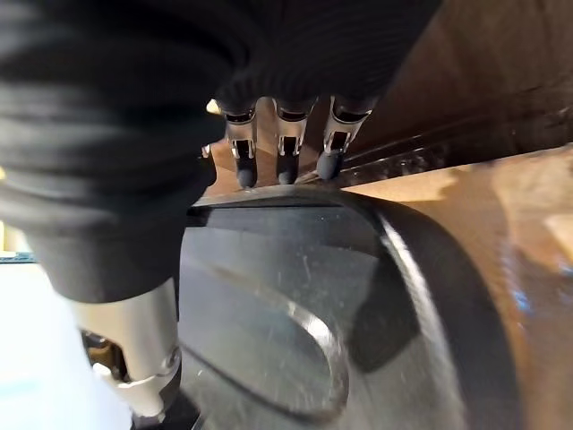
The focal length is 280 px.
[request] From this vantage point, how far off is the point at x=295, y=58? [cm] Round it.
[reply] approx. 7 centimeters
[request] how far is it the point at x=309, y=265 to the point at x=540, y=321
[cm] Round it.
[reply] approx. 11 centimeters
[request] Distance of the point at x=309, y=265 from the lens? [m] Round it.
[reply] approx. 0.16 meters
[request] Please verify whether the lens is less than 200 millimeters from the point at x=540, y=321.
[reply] yes
